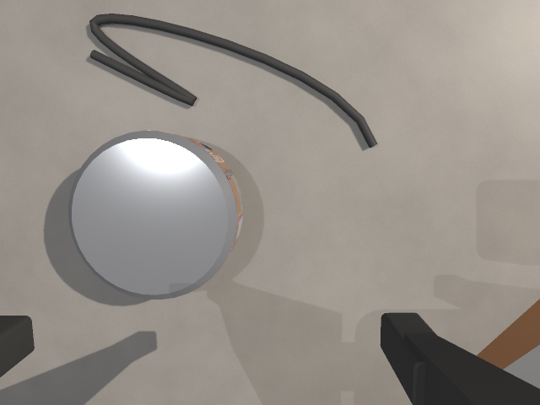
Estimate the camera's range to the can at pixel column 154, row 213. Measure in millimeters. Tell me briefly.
The can at pixel column 154, row 213 appears at a camera distance of 180 millimeters.
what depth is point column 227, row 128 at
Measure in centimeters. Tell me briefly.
Seen from the camera, point column 227, row 128 lies at a depth of 20.8 centimeters.
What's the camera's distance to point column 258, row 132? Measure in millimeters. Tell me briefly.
Measured from the camera, point column 258, row 132 is 208 millimeters away.
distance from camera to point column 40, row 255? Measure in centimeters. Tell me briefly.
Point column 40, row 255 is at a depth of 22.1 centimeters.
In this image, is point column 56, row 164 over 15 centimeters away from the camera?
Yep.
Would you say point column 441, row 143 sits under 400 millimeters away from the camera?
Yep.
